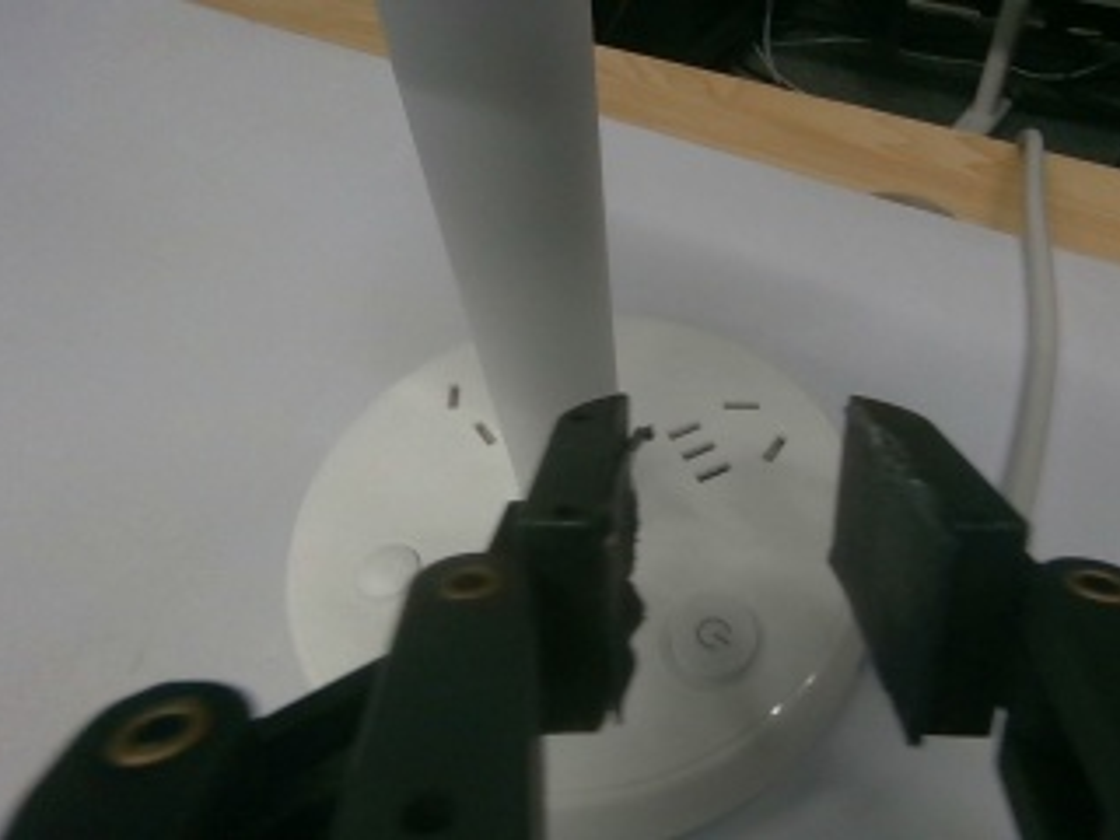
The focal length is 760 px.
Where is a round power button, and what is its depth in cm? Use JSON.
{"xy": [708, 624], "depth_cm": 13.5}
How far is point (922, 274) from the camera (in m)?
0.248
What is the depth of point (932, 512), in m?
0.074
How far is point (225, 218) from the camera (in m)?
0.278
